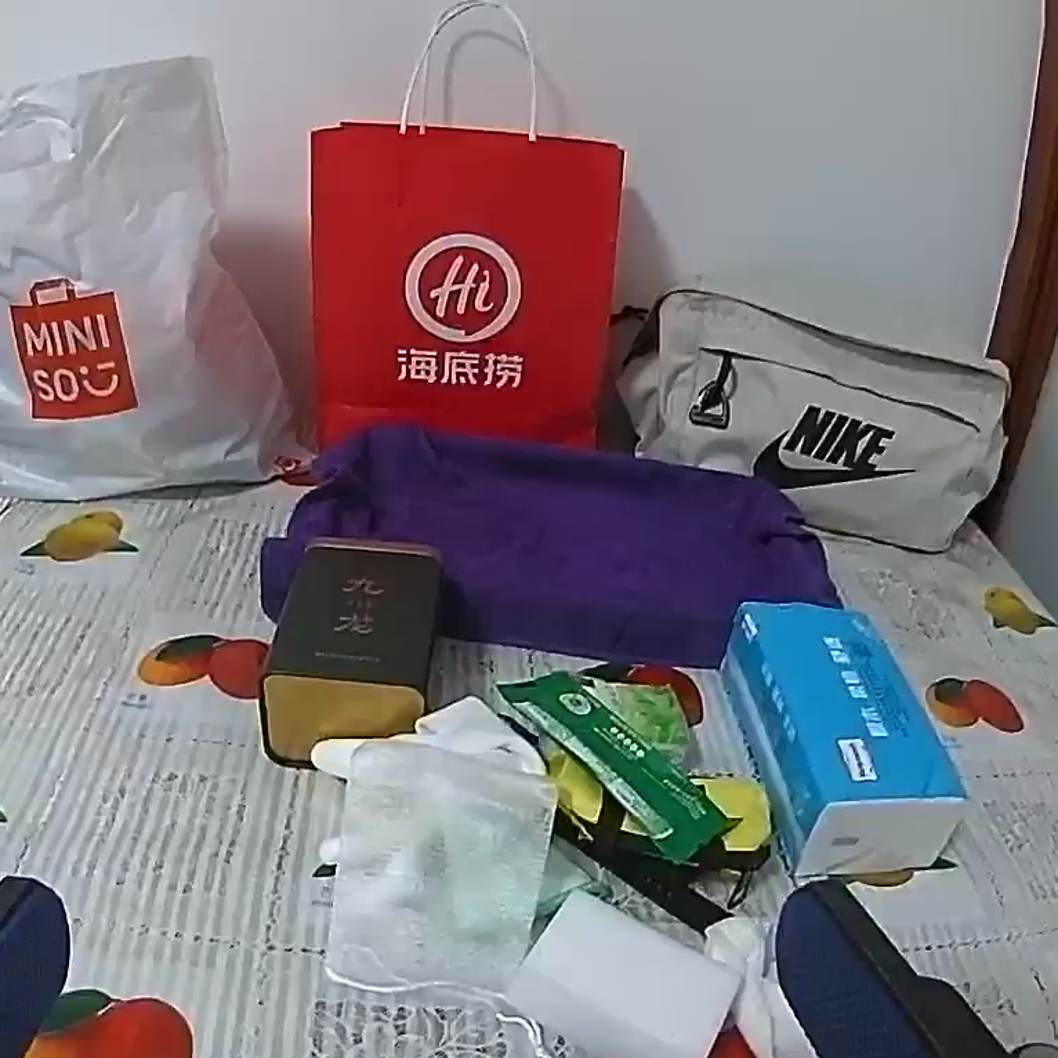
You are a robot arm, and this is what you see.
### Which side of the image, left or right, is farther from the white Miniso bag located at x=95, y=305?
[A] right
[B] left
[A] right

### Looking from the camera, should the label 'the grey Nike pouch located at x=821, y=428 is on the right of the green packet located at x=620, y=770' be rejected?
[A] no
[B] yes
[A] no

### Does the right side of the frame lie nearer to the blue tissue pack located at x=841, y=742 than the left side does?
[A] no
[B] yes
[B] yes

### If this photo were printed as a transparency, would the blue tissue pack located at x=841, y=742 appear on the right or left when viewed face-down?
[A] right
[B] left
[B] left

